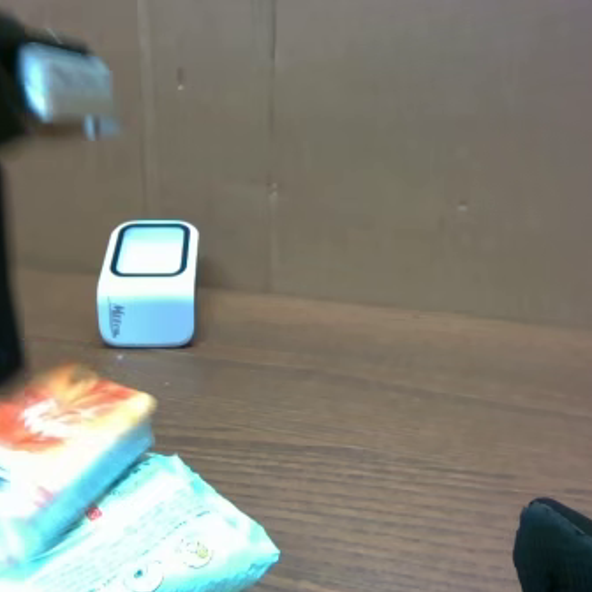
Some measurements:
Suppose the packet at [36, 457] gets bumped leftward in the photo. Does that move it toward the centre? no
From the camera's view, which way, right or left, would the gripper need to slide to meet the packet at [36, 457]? left
